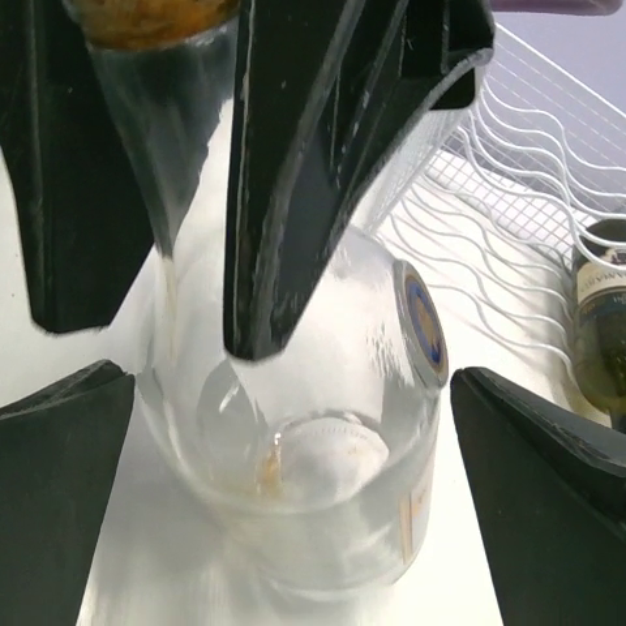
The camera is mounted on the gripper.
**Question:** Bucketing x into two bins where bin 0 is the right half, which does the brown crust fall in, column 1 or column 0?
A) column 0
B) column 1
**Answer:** B

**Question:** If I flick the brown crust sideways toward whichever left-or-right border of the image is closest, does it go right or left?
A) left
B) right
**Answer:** A

